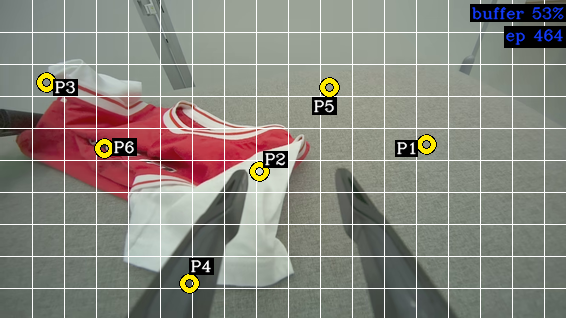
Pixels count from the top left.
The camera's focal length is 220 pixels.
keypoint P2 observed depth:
175 mm.
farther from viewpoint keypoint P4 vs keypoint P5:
Keypoint P5.
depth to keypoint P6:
224 mm.
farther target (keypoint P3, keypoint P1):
Keypoint P3.
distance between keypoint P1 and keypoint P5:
171 mm.
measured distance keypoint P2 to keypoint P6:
178 mm.
